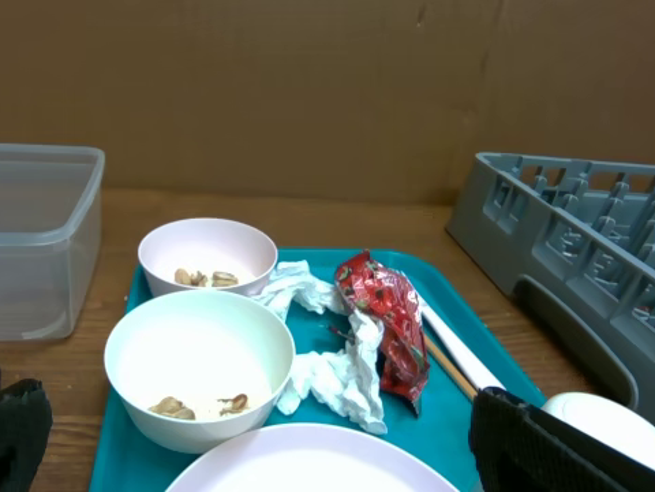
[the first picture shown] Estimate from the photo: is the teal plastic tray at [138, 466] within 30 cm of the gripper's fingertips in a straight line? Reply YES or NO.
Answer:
YES
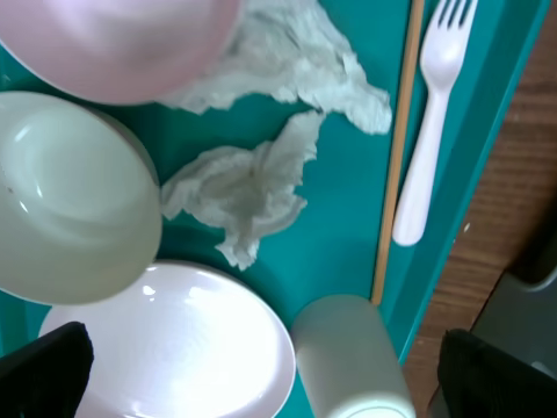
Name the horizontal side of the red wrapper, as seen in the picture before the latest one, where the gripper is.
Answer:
left
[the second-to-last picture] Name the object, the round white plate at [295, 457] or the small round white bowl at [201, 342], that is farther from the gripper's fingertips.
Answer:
small round white bowl
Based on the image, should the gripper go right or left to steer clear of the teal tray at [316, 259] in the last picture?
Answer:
left
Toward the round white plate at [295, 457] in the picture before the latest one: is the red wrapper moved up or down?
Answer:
down
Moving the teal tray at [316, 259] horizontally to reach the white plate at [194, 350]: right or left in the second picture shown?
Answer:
left
